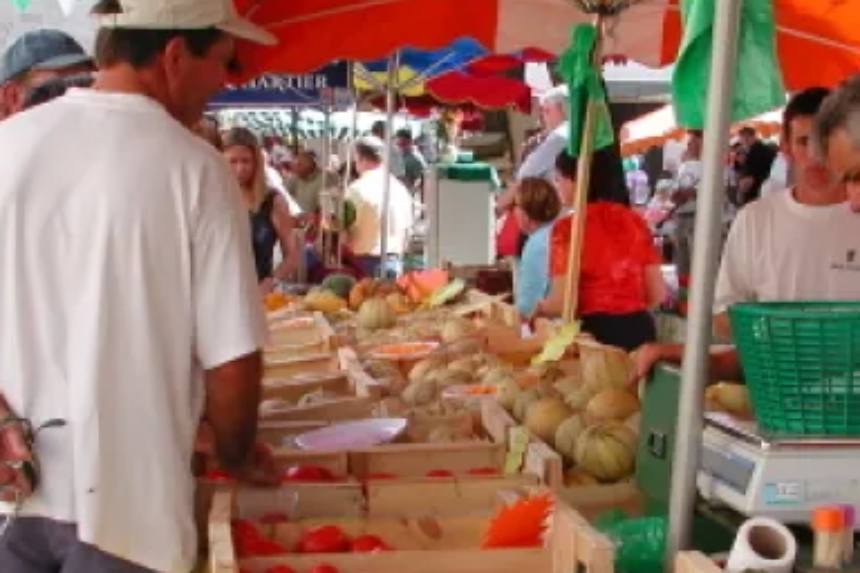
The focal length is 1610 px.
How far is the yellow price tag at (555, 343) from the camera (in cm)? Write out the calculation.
Opposite edges: (531, 366), (579, 322)
True span ≈ 22.8 cm
Apparent span = sqrt((579 - 531)^2 + (366 - 322)^2) = 65 px
Depth = focal length * true span / apparent span = 1610 * 22.8 / 65 = 564.7 cm
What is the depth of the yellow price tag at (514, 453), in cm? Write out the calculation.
Opposite edges: (521, 426), (511, 475)
True span ≈ 13.1 cm
Apparent span = sqrt((521 - 511)^2 + (475 - 426)^2) = 50 px
Depth = focal length * true span / apparent span = 1610 * 13.1 / 50 = 421.8 cm
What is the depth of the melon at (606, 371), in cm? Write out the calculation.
Opposite edges: (580, 368), (634, 368)
True span ≈ 16.8 cm
Apparent span = 634 - 580 = 54 px
Depth = focal length * true span / apparent span = 1610 * 16.8 / 54 = 500.9 cm
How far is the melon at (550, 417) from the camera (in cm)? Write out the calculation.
Opposite edges: (559, 398), (536, 437)
True span ≈ 12.9 cm
Apparent span = sqrt((559 - 536)^2 + (437 - 398)^2) = 45 px
Depth = focal length * true span / apparent span = 1610 * 12.9 / 45 = 461.5 cm
